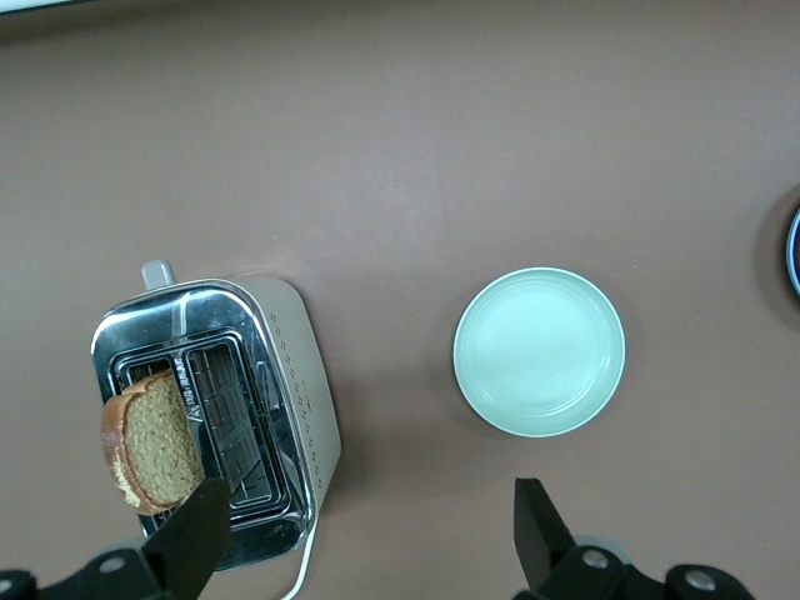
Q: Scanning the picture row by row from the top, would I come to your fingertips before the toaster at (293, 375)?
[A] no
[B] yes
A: A
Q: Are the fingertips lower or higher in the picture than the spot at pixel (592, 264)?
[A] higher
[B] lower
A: B
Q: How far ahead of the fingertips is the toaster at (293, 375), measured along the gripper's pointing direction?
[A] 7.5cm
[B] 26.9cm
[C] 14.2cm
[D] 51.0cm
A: B
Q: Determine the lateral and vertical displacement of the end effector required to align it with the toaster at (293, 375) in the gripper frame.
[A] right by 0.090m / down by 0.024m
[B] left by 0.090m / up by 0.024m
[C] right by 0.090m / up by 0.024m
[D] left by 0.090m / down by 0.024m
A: D
